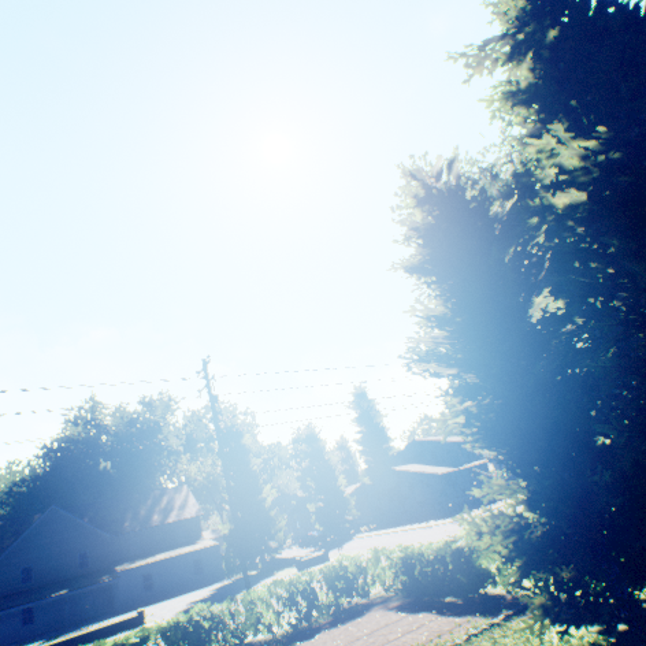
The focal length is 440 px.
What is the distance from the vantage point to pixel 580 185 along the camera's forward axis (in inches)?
334

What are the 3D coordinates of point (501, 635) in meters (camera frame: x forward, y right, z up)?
(10.84, 4.33, -7.71)

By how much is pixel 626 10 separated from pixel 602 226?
12.0 ft

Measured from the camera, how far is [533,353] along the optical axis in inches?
433

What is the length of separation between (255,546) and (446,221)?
40686 mm

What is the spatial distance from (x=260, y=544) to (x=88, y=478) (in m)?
27.1

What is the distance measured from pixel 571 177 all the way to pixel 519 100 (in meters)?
2.63

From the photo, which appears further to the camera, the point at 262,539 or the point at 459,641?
the point at 262,539

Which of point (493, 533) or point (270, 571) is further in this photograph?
point (270, 571)

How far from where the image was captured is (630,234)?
8680mm

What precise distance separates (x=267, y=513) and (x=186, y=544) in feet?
37.3

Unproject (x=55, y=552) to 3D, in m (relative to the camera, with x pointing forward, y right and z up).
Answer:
(40.66, -26.93, -23.10)

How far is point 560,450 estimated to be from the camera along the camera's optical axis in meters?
9.86

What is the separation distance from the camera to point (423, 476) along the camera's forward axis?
181 feet

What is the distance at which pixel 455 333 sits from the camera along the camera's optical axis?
38.1ft

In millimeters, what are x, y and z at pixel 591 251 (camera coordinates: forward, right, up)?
(9336, 5295, 1390)

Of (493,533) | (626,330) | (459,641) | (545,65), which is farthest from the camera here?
(459,641)

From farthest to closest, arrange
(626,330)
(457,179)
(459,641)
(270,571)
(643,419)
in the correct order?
1. (270,571)
2. (457,179)
3. (459,641)
4. (626,330)
5. (643,419)

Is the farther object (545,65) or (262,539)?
(262,539)

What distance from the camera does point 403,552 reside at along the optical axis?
17.0m

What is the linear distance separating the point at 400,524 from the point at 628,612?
4471cm

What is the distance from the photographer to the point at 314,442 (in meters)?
63.2

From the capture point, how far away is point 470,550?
568 inches
